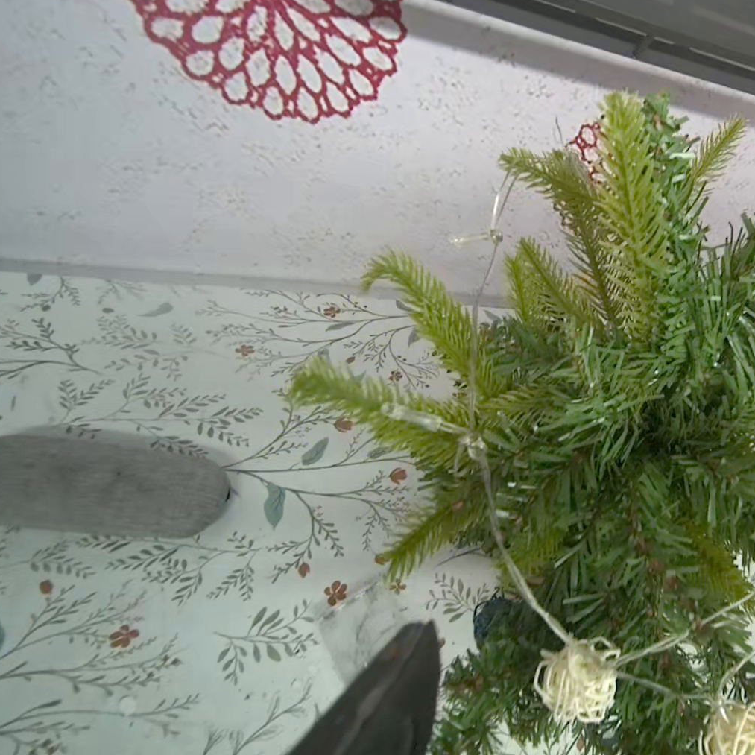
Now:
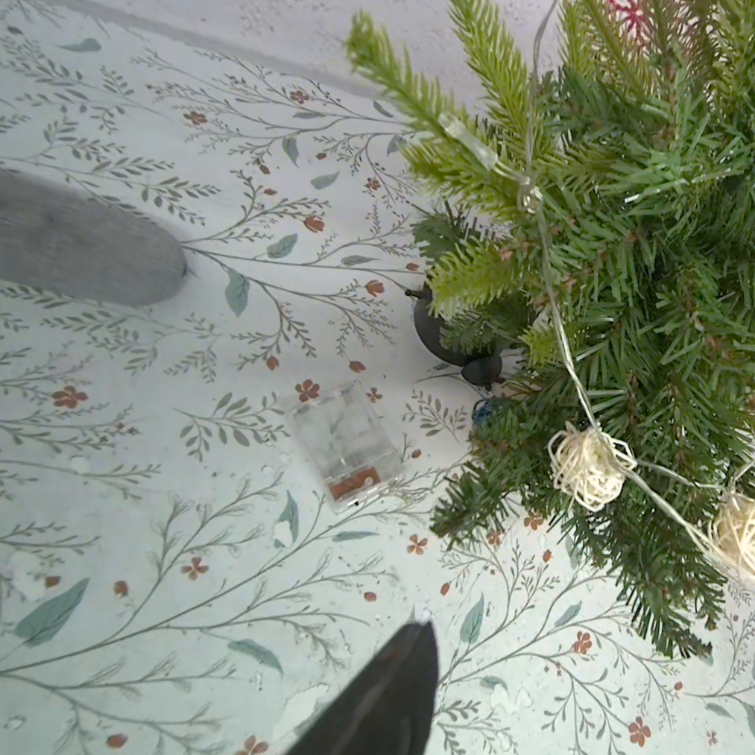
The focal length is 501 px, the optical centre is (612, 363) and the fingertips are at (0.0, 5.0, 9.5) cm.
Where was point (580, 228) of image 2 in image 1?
[527, 461]
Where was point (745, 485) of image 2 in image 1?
[744, 678]
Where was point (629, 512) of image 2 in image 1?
[631, 715]
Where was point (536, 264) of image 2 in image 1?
[485, 506]
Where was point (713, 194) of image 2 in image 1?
[652, 406]
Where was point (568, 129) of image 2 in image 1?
[513, 371]
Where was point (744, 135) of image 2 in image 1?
[664, 357]
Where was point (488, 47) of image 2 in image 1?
[436, 320]
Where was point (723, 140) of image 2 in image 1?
[645, 365]
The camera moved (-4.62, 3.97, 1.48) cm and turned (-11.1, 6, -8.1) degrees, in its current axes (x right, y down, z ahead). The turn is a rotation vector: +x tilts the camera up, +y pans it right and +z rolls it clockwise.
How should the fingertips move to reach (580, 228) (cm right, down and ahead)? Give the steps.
Same point in image 1: (527, 461)
Lens distortion: small, but non-square pixels can throw off triangulation
Depth ≈ 18.3 cm
Right of the camera ≈ -1.2 cm
Down from the camera ≈ -4.6 cm
From the fingertips = (right, down, depth) - fingertips = (-1.2, -4.6, 18.3) - (0.0, 5.0, 9.5) = (-1.2, -9.6, 8.8) cm
Between the fingers? no
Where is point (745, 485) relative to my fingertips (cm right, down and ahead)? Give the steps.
Same point in image 1: (744, 678)
Lens distortion: small
Corrected for the turn = (744, 678) rotated by (11.1, -6, 8.1) degrees = (646, 562)
Disparity in x = 646 - 745 = -99 px
Pixels from centre = 646 - 612 = 34 px
Depth = (focal length * move right - pixels from centre * move ahead) / disparity = (501 * (-4.62) - 34 * 1.48) / (-99) = (-2314.62 - 50.32) / (-99) = -2364.94 / (-99) = 23.9 cm
Right of the camera ≈ 6.4 cm
Down from the camera ≈ 5.5 cm
From the fingertips = (right, down, depth) - fingertips = (6.4, 5.5, 23.9) - (0.0, 5.0, 9.5) = (6.4, 0.5, 14.4) cm
Between the fingers? no
